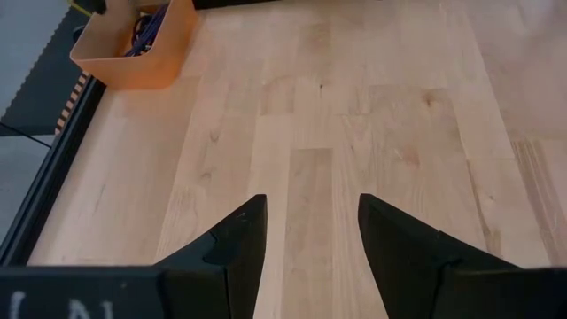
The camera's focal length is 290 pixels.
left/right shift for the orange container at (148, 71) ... 19.7 centimeters to the left
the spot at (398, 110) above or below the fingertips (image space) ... above
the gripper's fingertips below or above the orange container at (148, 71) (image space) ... below
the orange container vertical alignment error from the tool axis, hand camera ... 3.9 centimeters up
